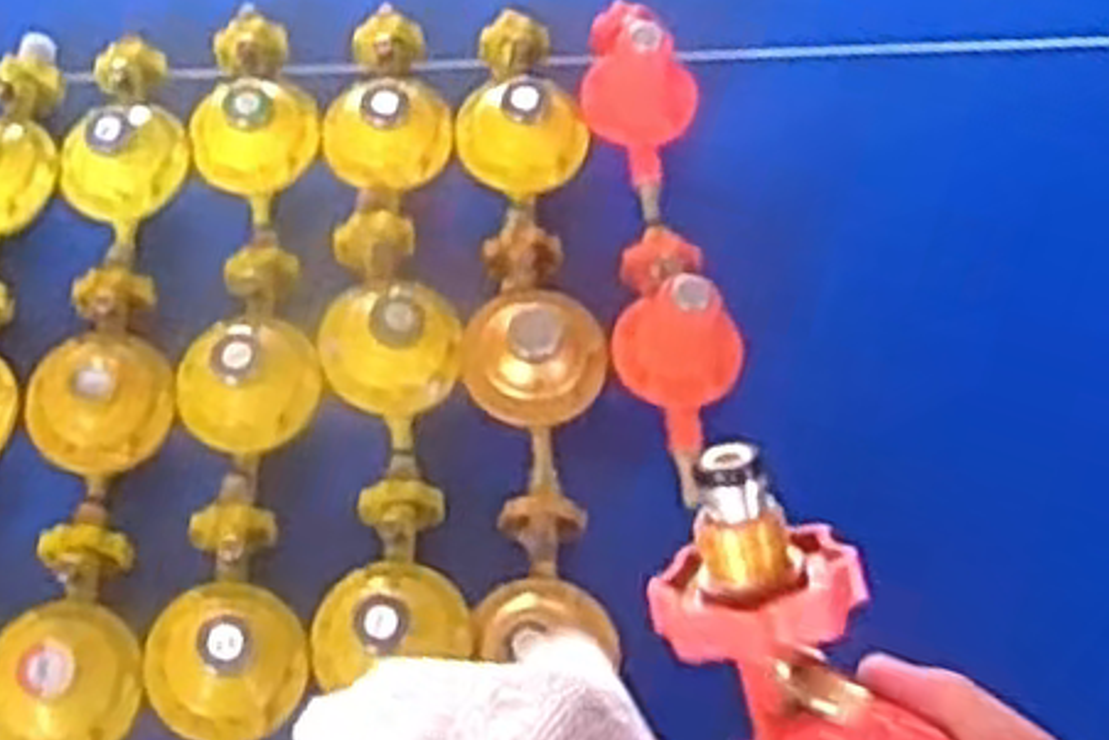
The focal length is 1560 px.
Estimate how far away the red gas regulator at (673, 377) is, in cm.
87.5
